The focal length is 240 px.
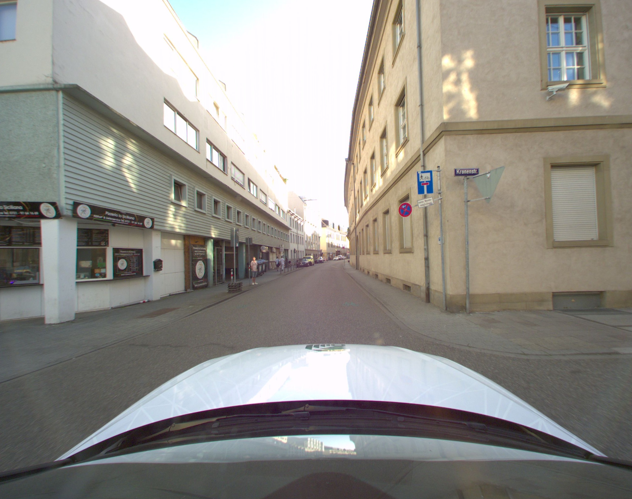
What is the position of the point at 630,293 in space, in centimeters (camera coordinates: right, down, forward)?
(824, 113, 618)

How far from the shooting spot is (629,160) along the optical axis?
247 inches

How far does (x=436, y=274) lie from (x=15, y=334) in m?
10.8

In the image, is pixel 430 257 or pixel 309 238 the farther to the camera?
pixel 309 238

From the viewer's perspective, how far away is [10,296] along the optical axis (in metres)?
7.41

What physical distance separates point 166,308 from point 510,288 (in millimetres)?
10539

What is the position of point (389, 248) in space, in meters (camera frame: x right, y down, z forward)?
(3.95, -0.05, 12.97)

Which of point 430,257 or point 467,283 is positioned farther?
point 430,257

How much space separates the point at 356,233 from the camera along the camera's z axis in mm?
28877

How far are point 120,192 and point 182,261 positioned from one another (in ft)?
16.9

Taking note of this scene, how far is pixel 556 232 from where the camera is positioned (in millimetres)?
6531

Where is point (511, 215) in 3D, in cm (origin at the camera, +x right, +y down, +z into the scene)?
(524, -89, 642)

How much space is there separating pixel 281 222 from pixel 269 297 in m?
24.3

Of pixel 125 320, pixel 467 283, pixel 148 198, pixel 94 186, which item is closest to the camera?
pixel 467 283

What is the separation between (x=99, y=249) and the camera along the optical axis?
28.4ft

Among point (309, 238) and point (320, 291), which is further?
point (309, 238)

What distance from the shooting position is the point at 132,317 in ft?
24.2

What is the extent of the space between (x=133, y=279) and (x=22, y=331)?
11.9ft

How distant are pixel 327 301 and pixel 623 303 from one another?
26.3ft

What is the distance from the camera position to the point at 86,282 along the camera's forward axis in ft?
27.1

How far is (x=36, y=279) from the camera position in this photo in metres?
8.13

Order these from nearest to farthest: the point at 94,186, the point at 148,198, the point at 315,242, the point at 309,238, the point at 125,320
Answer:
1. the point at 125,320
2. the point at 94,186
3. the point at 148,198
4. the point at 309,238
5. the point at 315,242

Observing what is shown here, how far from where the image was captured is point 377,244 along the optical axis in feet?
50.7
